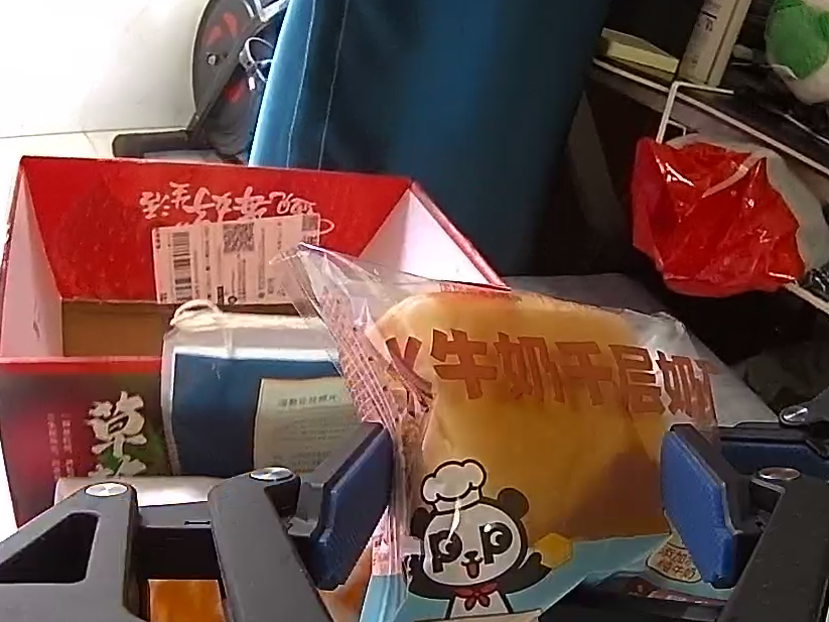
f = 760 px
**Centring the red cardboard box located at <64, 371> horizontally in the frame: does it need to travel right or left?**
Right

**In the photo, is the green plush toy further right or further left than the red cardboard box located at <64, 371>?**
Right

**Quick check: is the red plastic bag located at <714, 225> narrow enough for fingers that open to 30 cm? Return a boolean.**
True

**If the robot picked up the red cardboard box located at <64, 371>, would it need to carry it left or right to reach the red plastic bag located at <714, 225>?**
Right

**To get the red plastic bag located at <714, 225> over to the red cardboard box located at <64, 371>, would it have to move closer to the camera or farther from the camera?**
Closer

**Compared with the red plastic bag located at <714, 225>, is the green plush toy down or up in the picture?**
Up

